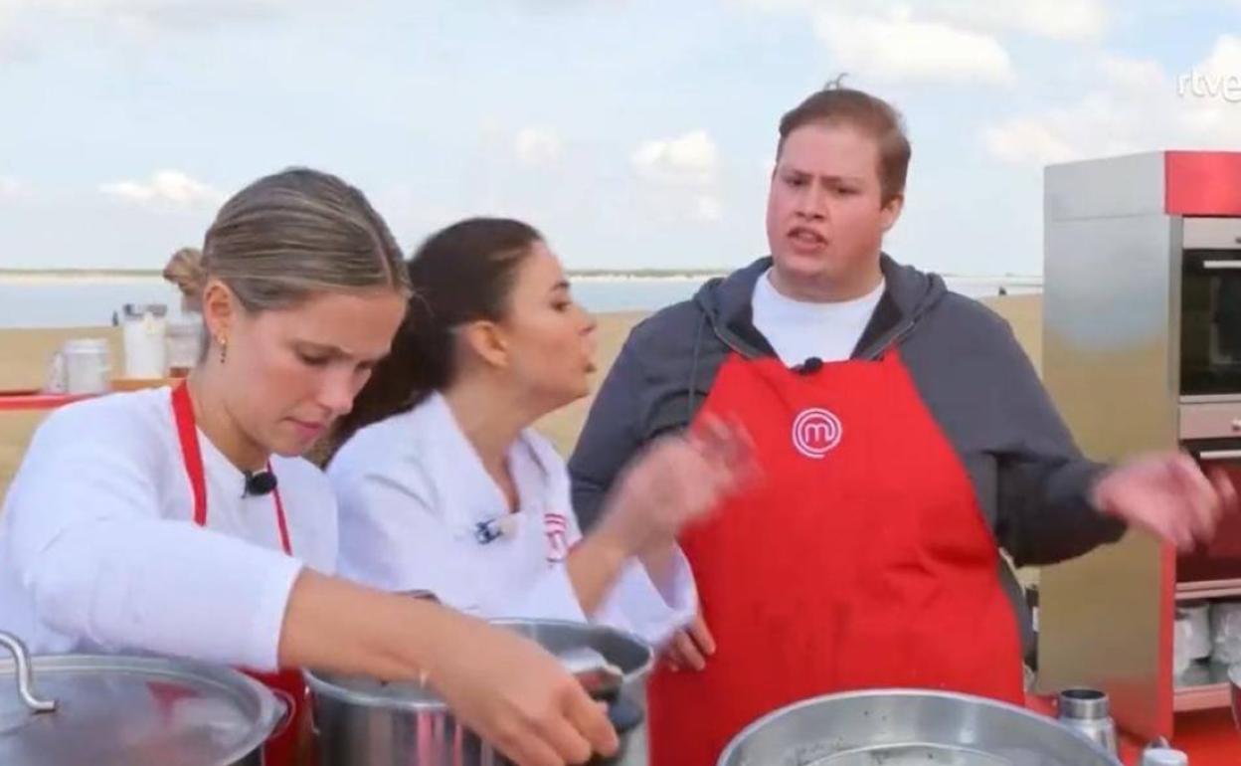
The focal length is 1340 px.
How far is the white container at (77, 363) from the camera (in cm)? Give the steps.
Opposite edges: (50, 367), (110, 367)
Physical span ≈ 19.2 cm
Span in pixels = 110 − 50 = 60 px
Distance from the camera = focal length × physical span / span in pixels = 1340 × 19.2 / 60 = 428.8 cm
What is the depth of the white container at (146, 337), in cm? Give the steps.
Opposite edges: (144, 304), (144, 379)
Physical span ≈ 25.0 cm
Span in pixels = 379 − 304 = 75 px
Distance from the camera = focal length × physical span / span in pixels = 1340 × 25.0 / 75 = 446.7 cm
